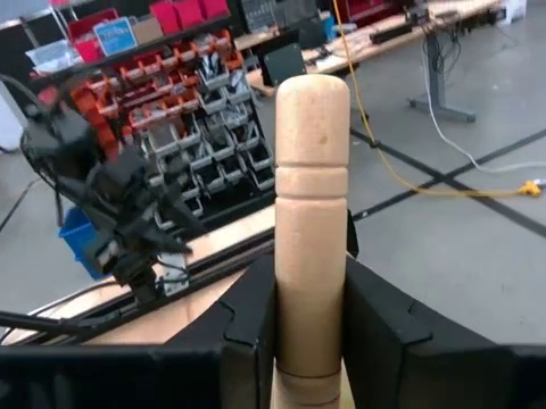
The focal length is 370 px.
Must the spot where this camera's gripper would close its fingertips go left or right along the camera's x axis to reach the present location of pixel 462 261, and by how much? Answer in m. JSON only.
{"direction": "right", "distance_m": 0.884}

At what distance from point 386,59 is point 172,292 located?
194.45 inches

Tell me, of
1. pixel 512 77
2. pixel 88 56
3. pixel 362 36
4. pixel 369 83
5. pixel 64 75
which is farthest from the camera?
pixel 369 83

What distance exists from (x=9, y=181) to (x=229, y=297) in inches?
224.77

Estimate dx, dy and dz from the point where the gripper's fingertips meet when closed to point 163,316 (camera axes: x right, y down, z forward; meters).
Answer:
(-0.223, 0.200, 0.602)

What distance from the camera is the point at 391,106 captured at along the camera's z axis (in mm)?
3549

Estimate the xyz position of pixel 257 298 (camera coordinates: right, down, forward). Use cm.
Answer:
(-0.3, 1.9, 7.5)

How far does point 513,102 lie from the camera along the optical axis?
288.5 centimetres

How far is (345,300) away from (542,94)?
3543 mm

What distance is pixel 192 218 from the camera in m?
0.465

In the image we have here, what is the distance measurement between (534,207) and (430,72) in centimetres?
136.5

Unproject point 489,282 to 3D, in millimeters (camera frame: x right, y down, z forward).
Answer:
(939, 339, 1603)

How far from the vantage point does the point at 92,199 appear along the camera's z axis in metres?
0.446

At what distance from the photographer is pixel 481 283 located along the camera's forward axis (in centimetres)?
161.0

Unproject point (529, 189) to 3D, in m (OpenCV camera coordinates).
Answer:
(1.382, -0.082, 1.996)

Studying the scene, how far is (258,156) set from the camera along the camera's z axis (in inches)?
96.66

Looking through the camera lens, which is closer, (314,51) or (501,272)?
(501,272)

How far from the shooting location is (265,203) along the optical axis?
243.6cm

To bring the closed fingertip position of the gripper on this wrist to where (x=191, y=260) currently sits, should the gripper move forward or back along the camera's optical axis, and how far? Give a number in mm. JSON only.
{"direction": "forward", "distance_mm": 702}

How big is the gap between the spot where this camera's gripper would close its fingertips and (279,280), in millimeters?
22

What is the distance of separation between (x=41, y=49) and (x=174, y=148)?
3.664 ft

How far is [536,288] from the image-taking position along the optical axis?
151.8cm

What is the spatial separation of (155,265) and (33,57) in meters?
2.325

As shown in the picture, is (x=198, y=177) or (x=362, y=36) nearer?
(x=198, y=177)

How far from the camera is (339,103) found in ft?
0.269

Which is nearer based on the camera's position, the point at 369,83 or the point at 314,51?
the point at 314,51

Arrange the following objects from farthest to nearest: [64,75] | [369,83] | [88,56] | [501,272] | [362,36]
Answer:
1. [369,83]
2. [362,36]
3. [64,75]
4. [88,56]
5. [501,272]
